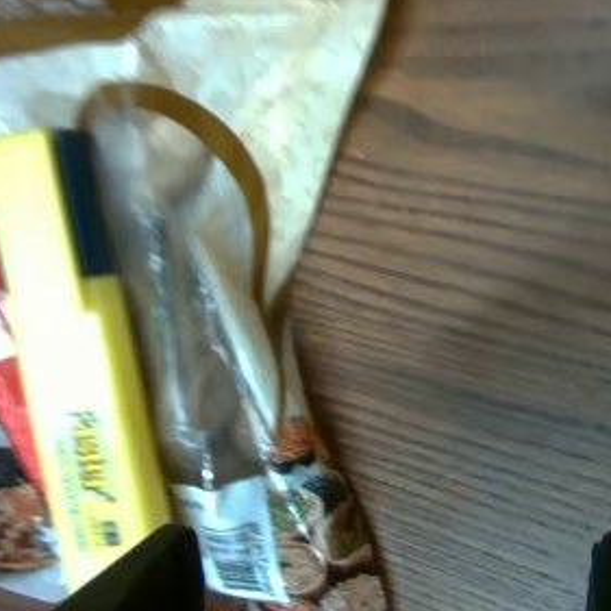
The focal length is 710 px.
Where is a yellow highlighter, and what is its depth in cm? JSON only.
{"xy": [68, 316], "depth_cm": 15.4}
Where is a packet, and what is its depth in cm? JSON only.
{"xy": [170, 33], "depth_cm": 14.4}
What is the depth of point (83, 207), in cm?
15.5
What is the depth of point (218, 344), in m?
0.17
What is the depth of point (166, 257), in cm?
16.0
